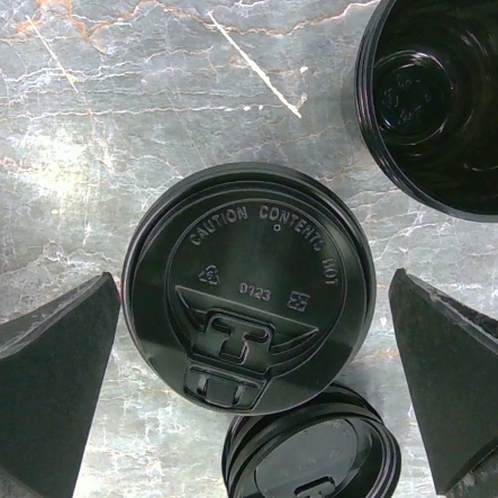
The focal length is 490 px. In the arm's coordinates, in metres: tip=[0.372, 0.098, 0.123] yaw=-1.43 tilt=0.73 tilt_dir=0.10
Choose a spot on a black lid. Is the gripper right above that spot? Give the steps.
Black lid: pixel (249, 279)
Where the gripper would land: (252, 274)
Error right in the picture ≈ -0.001 m
Error up in the picture ≈ -0.002 m
Picture right, in the arm's axes = (cos(yaw), sin(yaw)) = (cos(-1.43), sin(-1.43)) = (0.140, -0.990)
Picture up, in the arm's axes = (-sin(yaw), cos(yaw)) = (0.990, 0.140)
Move = error right · picture right + error up · picture up = -0.001 · (0.140, -0.990) + (-0.002) · (0.990, 0.140) = (-0.002, 0.001) m
New position = tip + move = (0.372, 0.098) + (-0.002, 0.001) = (0.370, 0.099) m
Length of the move = √((-0.002)² + 0.001²) = 0.002 m
Lined up (within 0.02 m)? 0.002 < 0.02, so yes
